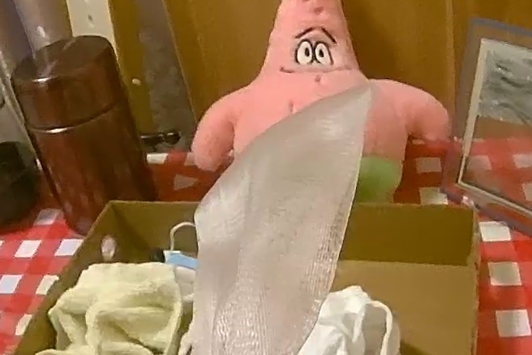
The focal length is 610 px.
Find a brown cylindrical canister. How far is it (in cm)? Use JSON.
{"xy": [70, 93], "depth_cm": 55.1}
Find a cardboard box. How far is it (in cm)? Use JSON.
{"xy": [413, 258], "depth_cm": 51.1}
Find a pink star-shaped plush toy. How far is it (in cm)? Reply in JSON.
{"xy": [309, 64], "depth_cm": 53.4}
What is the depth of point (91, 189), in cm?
61.9
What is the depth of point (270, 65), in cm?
55.4
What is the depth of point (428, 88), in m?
0.614
